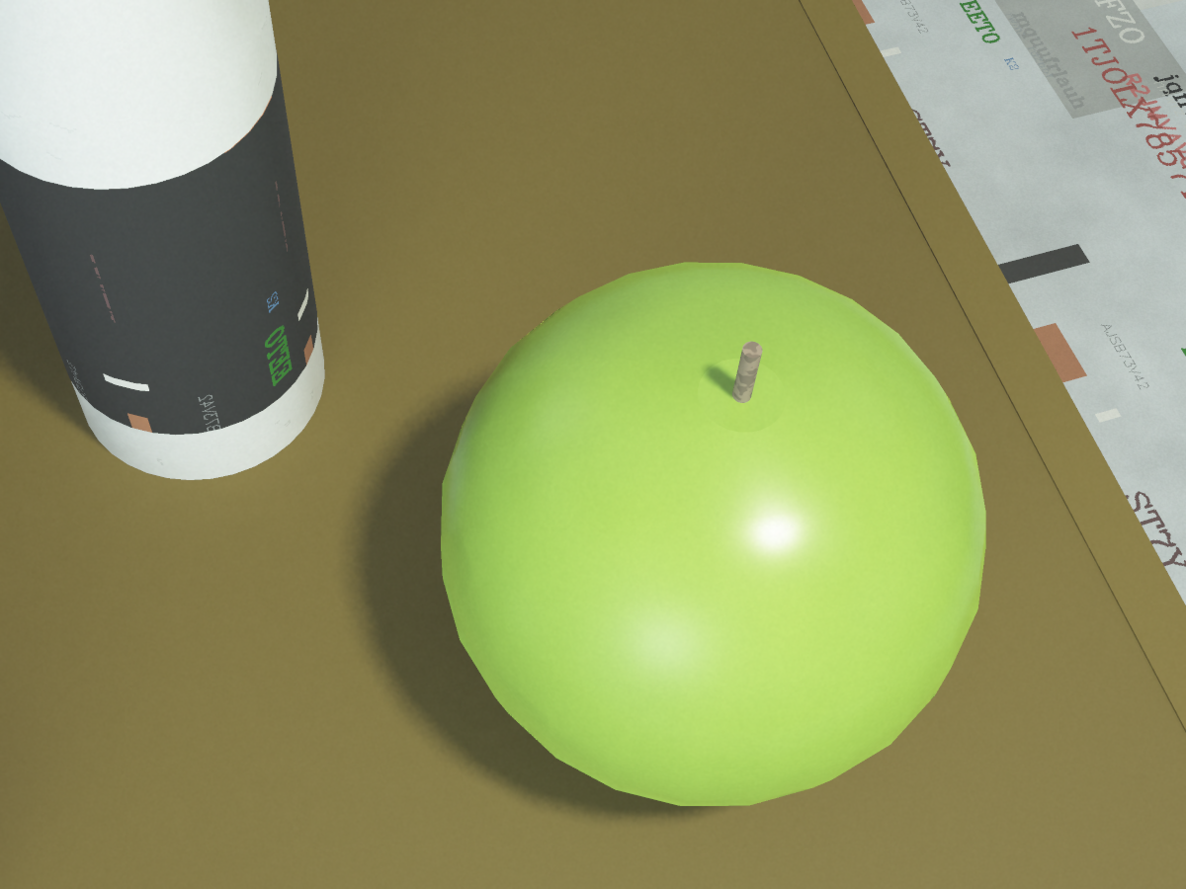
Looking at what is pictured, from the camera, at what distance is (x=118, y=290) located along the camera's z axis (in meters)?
0.238

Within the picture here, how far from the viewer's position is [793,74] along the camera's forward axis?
34.3cm

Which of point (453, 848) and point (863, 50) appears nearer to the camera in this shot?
point (453, 848)

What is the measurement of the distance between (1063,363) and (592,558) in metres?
0.405

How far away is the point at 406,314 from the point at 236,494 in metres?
0.048

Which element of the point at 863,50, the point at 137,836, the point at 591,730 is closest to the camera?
the point at 591,730

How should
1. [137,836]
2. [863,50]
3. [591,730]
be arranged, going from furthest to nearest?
1. [863,50]
2. [137,836]
3. [591,730]

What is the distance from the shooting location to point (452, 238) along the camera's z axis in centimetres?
31.5

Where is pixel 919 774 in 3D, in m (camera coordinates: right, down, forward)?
(0.053, 0.053, 0.263)

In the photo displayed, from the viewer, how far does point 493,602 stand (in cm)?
21.8

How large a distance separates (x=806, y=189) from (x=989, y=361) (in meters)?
0.052

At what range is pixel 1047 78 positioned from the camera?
647 millimetres

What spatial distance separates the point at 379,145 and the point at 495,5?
46mm

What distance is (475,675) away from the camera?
10.54 inches

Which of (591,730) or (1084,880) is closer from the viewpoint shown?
(591,730)

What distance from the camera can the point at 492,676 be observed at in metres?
0.227

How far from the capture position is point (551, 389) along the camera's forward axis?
21.8 cm

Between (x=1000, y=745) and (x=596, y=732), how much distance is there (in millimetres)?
83

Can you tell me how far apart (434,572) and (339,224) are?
0.078 m

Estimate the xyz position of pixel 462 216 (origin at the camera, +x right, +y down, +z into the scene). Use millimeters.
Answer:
(-25, -44, 318)

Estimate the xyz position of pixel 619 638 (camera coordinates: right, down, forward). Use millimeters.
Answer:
(3, 25, 207)

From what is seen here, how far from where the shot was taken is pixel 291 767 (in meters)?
0.258

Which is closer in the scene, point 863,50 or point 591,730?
point 591,730
